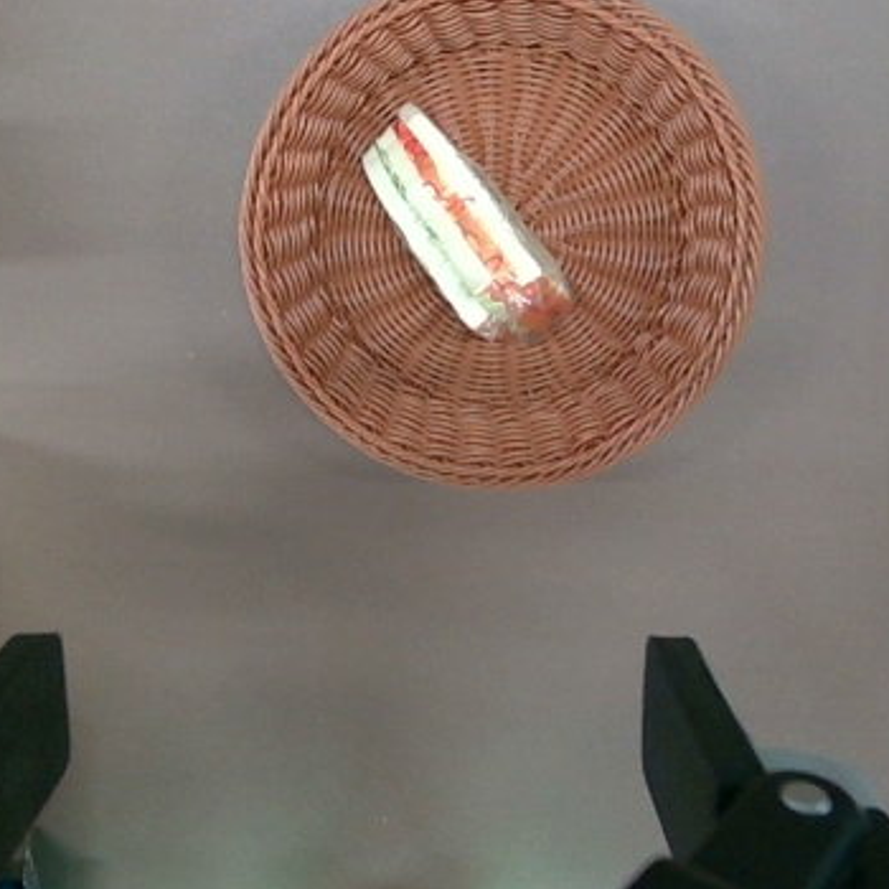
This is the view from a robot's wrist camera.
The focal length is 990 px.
(1) Would the sandwich remain out ahead of the end effector after it moves 60 cm forward? Yes or no?
Solution: no
(2) Distance and direction, both horizontal and vertical, from the gripper's aim to the sandwich, in centimeters? Use signs: + is right and up.
Solution: [2.7, 5.1]
